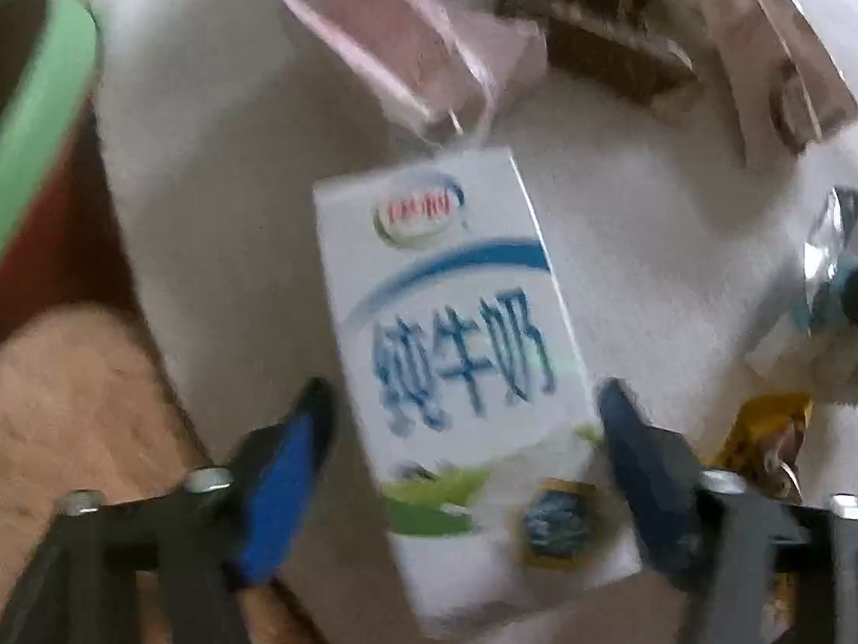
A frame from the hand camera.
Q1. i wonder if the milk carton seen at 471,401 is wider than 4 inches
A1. No.

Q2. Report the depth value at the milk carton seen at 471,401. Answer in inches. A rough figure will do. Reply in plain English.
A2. Around 4 inches.

